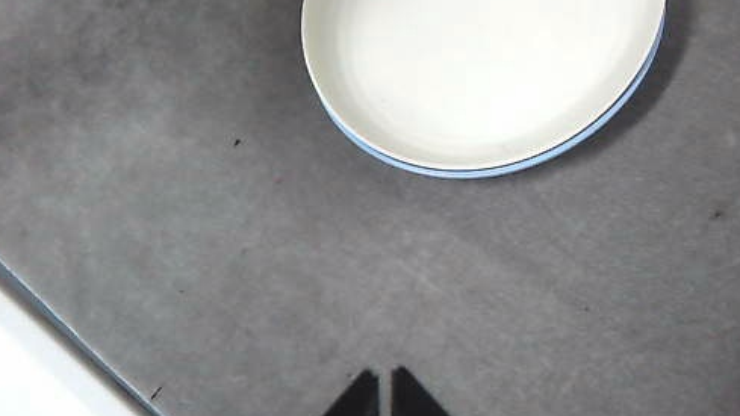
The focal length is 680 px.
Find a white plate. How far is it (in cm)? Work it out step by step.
Position in the image: (485, 3)
Endpoints: (303, 21), (662, 21)
Apparent size = 662 - 303 = 359 px
Physical size ≈ 19.8 cm
Distance from the camera = focal length * physical size / apparent size = 680 * 19.8 / 359 = 37.5 cm
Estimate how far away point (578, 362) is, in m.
0.332
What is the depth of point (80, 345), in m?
0.414
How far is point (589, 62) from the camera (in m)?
0.372
